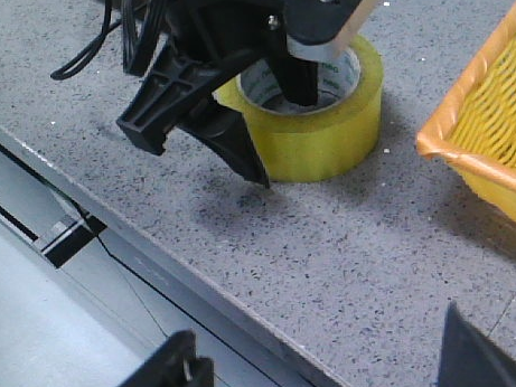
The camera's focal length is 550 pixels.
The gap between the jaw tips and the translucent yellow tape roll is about 24 cm.
